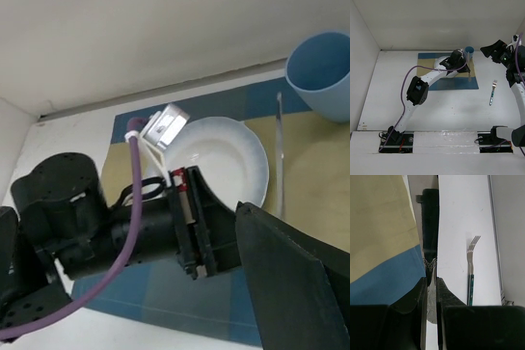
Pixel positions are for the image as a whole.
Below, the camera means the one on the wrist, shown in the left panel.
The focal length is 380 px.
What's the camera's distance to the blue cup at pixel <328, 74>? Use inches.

The blue cup at pixel <328, 74> sits about 18.8 inches away.

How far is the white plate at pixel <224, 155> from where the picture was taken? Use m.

Looks like 0.560 meters.

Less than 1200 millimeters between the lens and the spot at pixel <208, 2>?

Yes.

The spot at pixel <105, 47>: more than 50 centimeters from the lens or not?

Yes.

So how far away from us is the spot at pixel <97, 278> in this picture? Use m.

Close to 0.631 meters.

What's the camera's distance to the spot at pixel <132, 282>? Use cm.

The spot at pixel <132, 282> sits about 58.5 centimeters away.

